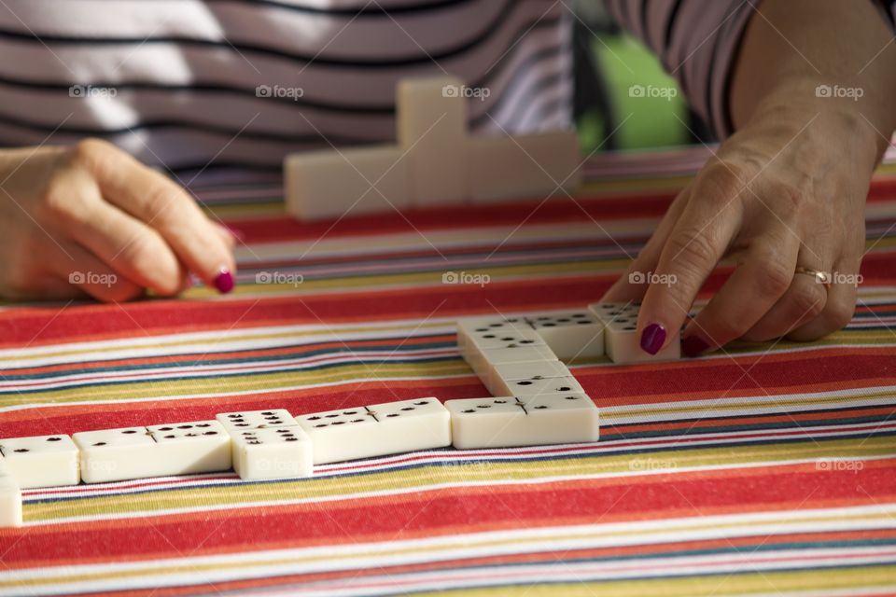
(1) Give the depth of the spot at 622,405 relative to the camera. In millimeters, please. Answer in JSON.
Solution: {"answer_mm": 562}
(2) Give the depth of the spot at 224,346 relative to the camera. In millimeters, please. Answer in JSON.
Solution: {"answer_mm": 614}
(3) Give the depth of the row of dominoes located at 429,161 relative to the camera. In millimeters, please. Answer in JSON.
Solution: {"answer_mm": 765}
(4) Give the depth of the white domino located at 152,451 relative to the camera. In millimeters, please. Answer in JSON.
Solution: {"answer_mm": 527}
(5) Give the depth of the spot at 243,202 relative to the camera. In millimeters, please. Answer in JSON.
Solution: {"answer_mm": 779}
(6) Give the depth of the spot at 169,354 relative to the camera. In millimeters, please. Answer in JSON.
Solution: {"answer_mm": 609}
